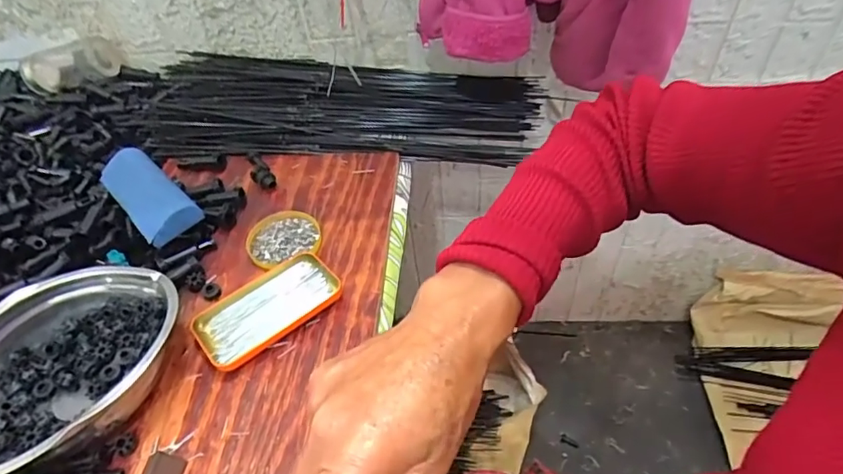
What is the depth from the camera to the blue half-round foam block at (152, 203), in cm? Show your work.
Edge pixels: (111, 157), (186, 231)
Physical span parallel to the image plane ≈ 12.2 cm
Apparent span = sqrt((186 - 111)^2 + (231 - 157)^2) = 105 px
Focal length ≈ 520 px
Distance from the camera = focal length * physical span / apparent span = 520 * 12.2 / 105 = 60.4 cm
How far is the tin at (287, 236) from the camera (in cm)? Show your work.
Edge pixels: (246, 251), (320, 225)
Physical span parallel to the image plane ≈ 9.0 cm
Apparent span = sqrt((320 - 246)^2 + (251 - 225)^2) = 78 px
Distance from the camera = focal length * physical span / apparent span = 520 * 9.0 / 78 = 60.0 cm
